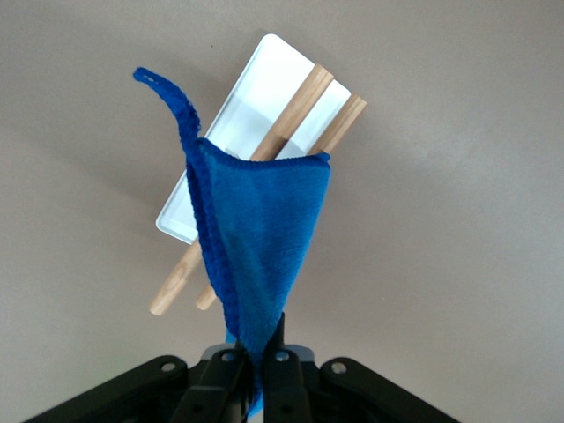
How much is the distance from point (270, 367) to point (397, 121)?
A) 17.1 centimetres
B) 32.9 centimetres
B) 32.9 centimetres

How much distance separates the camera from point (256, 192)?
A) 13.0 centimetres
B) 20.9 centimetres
A) 13.0 centimetres

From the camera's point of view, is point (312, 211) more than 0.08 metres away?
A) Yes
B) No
A) Yes

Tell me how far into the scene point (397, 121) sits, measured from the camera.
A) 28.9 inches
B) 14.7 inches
B) 14.7 inches

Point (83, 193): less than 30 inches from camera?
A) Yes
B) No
A) Yes

